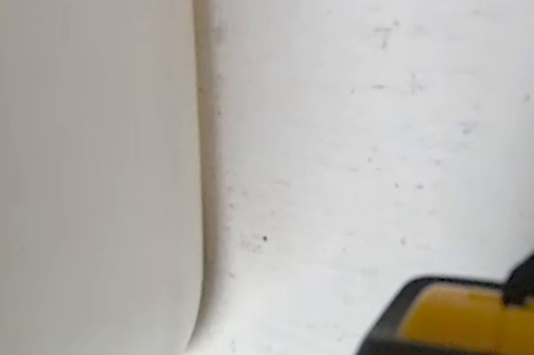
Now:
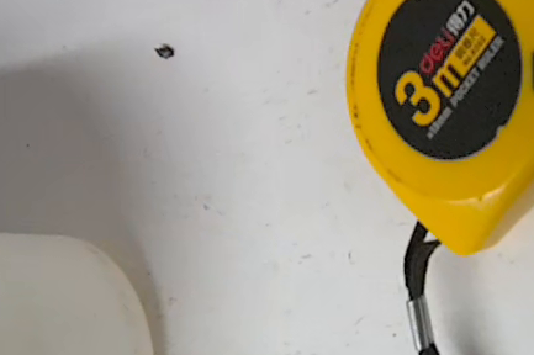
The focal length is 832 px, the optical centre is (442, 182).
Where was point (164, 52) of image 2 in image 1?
out of view
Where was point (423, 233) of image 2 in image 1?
out of view
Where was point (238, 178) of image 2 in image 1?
out of view
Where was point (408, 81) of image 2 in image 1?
out of view
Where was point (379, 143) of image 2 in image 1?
out of view
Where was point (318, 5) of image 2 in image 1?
out of view
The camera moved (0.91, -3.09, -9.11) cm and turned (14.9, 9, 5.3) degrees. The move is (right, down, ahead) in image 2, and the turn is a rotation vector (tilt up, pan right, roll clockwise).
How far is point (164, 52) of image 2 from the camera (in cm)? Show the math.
Match in image 1: out of view, so can't triangulate
Estimated depth ≈ 26.1 cm
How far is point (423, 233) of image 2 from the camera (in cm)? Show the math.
Match in image 1: out of view, so can't triangulate
Estimated depth ≈ 19.3 cm
